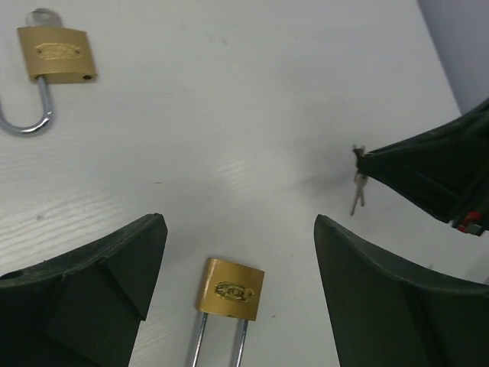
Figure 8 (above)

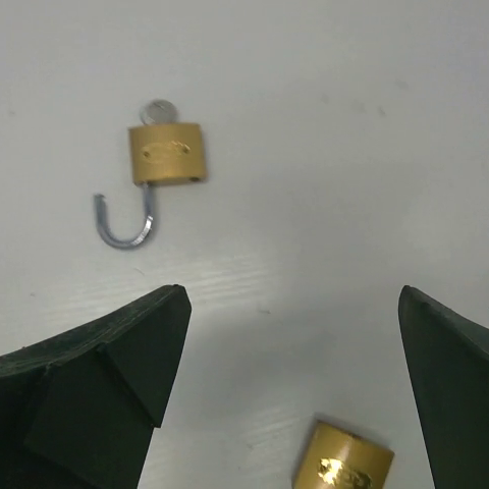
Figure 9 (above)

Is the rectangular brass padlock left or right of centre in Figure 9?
right
